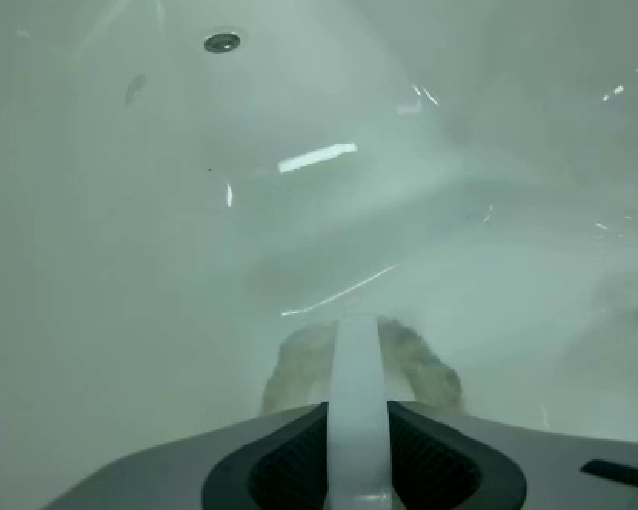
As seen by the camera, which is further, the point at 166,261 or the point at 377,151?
the point at 377,151

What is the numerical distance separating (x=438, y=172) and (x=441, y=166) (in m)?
0.016

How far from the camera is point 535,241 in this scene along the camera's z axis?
0.946ft

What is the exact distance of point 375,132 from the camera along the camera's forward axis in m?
0.368

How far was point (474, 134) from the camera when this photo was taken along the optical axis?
35.7cm

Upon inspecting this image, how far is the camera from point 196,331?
0.822ft

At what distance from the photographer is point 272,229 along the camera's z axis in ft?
0.964

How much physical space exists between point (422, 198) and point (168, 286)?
1.250 ft

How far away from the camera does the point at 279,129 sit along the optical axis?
33.2 centimetres

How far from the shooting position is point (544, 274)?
0.268m

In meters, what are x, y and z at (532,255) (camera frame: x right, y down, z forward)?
(0.341, -0.011, 0.285)

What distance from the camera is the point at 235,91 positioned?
33.1 centimetres

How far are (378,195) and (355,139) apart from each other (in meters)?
0.103

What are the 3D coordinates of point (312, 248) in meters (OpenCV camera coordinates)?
(-0.008, -0.009, 0.301)

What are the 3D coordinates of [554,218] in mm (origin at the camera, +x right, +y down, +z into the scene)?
(383, -77, 274)

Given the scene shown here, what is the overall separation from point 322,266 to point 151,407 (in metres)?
0.272

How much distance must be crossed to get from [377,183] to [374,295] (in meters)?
0.174

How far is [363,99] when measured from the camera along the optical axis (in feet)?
1.246

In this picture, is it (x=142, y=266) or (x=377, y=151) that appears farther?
(x=377, y=151)

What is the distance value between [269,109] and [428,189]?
0.279 metres
